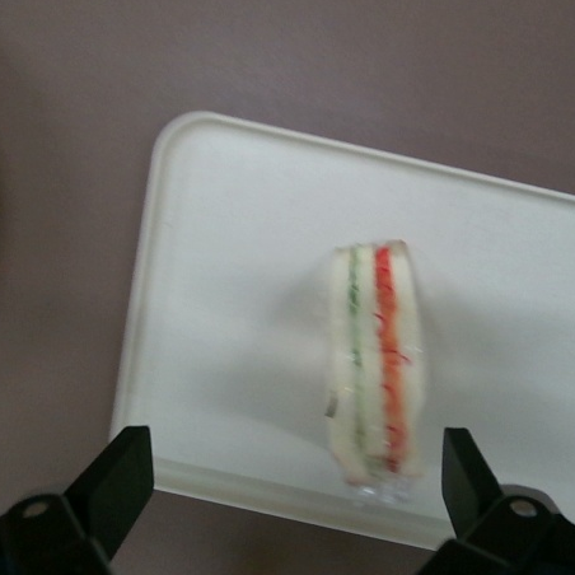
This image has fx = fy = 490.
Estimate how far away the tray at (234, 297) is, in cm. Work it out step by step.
Actual size ≈ 27.3 cm
Edges: (367, 536), (451, 169)
Size in the image = sqrt((451 - 367)^2 + (536 - 169)^2) = 376 px
Depth = focal length * actual size / size in the image = 490 * 27.3 / 376 = 35.6 cm
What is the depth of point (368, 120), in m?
0.320
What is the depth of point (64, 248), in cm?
34.0
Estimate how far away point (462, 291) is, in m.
0.335
